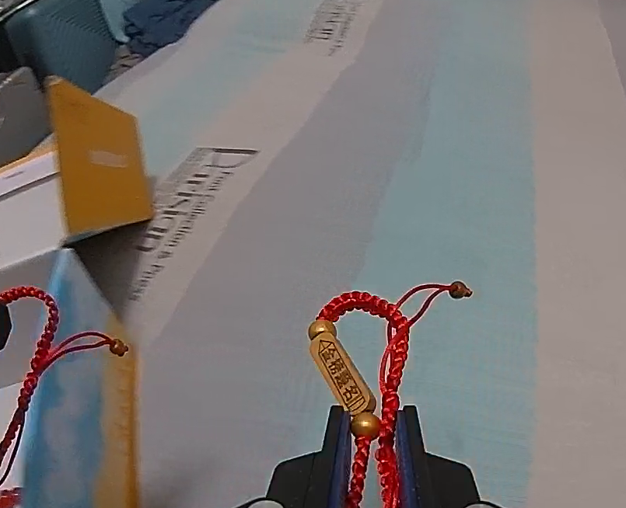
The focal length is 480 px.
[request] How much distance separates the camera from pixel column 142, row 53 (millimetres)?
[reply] 1048 millimetres
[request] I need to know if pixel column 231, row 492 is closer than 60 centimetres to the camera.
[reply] yes
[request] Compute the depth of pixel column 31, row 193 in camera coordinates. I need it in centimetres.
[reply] 51.1 centimetres
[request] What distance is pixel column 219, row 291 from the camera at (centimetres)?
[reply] 40.6 centimetres
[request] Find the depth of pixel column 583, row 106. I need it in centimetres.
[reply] 54.2 centimetres
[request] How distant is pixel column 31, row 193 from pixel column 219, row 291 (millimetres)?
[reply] 306 millimetres
